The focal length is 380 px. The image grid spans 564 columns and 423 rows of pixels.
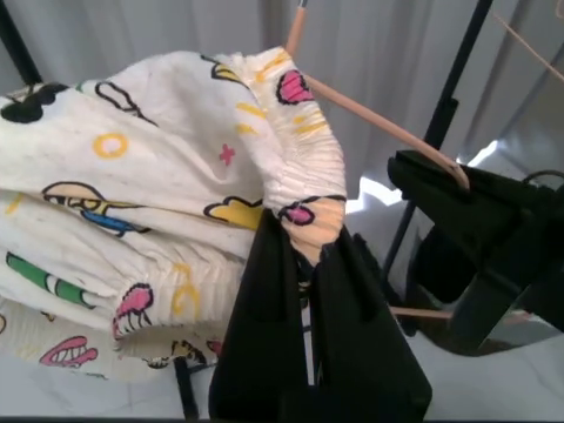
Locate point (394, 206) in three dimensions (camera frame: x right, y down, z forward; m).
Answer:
(0.432, -0.019, 1.511)

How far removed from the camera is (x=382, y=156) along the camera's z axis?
4.898 feet

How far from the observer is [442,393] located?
3.577 feet

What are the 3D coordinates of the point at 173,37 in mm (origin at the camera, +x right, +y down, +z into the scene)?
(-262, -418, 902)

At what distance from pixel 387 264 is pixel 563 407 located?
60.6 centimetres

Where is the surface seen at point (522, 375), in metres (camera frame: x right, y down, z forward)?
(0.699, 0.480, 1.143)

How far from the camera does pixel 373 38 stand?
3.569ft

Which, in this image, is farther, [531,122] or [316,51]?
[531,122]

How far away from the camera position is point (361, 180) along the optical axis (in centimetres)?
155.6

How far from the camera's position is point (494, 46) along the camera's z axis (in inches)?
51.55

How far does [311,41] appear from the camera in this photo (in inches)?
40.70

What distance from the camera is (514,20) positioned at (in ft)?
4.185

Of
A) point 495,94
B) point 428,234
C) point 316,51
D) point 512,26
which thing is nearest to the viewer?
point 428,234

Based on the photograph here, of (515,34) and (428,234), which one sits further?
(515,34)

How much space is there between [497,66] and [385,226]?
698 millimetres

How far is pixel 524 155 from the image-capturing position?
168.7 cm

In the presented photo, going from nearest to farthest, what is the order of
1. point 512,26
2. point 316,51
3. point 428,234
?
point 428,234
point 316,51
point 512,26

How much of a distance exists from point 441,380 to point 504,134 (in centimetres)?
116.6

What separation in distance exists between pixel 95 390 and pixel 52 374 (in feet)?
0.471

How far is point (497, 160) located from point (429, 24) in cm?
86.5

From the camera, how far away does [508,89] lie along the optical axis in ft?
5.016

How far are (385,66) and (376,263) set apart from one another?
0.630 meters
